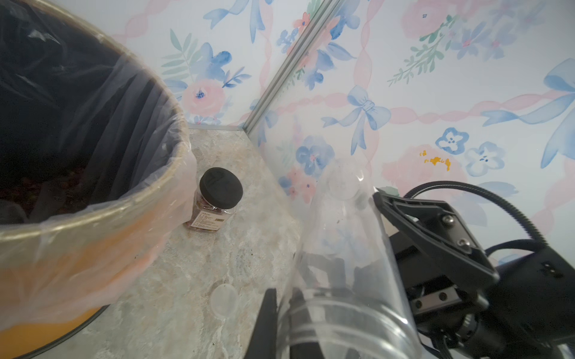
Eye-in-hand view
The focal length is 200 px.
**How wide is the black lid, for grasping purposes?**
~82 mm.

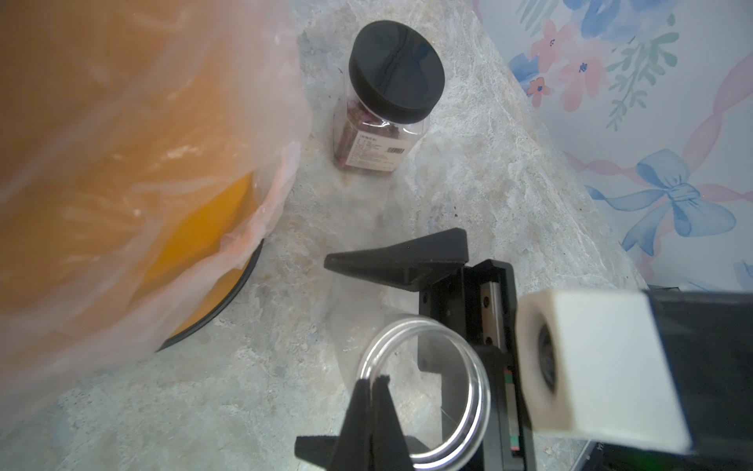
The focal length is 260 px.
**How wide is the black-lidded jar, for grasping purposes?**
~77 mm.

